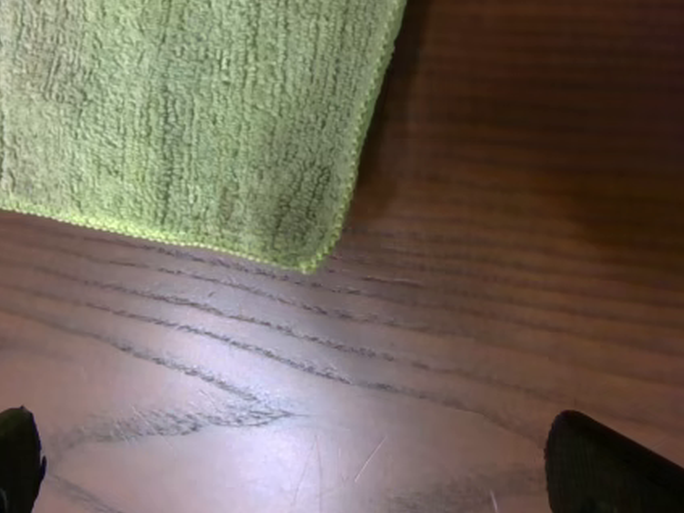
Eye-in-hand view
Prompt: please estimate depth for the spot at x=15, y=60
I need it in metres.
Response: roughly 0.161 m

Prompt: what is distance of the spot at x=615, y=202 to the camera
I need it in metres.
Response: roughly 0.141 m

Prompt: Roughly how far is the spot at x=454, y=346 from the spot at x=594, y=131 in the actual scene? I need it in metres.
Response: roughly 0.067 m

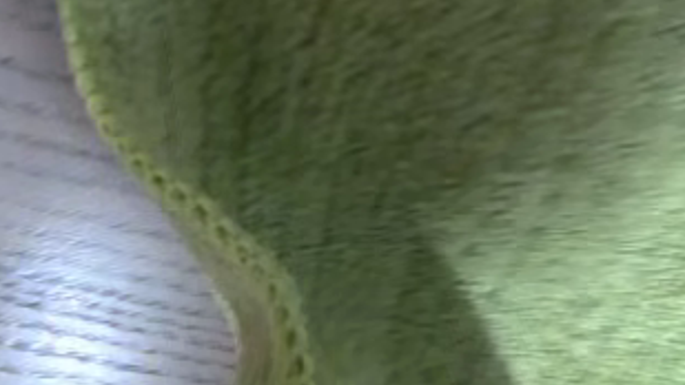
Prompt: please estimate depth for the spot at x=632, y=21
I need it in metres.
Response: roughly 0.099 m

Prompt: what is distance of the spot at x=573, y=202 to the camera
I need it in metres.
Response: roughly 0.108 m

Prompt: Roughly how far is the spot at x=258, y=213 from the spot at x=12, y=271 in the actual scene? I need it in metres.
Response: roughly 0.038 m

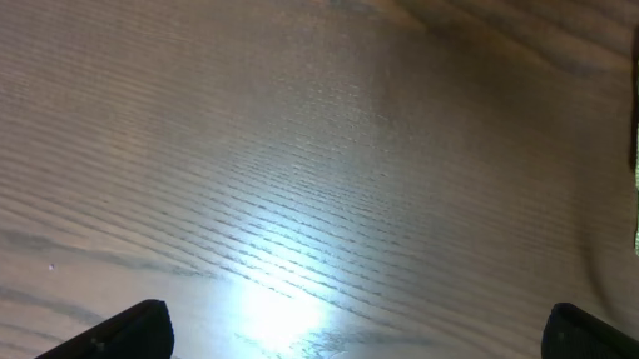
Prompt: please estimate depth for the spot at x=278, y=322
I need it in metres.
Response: roughly 0.266 m

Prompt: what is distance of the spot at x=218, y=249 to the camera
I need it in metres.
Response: roughly 0.264 m

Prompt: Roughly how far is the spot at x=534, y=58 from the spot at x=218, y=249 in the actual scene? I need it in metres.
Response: roughly 0.222 m

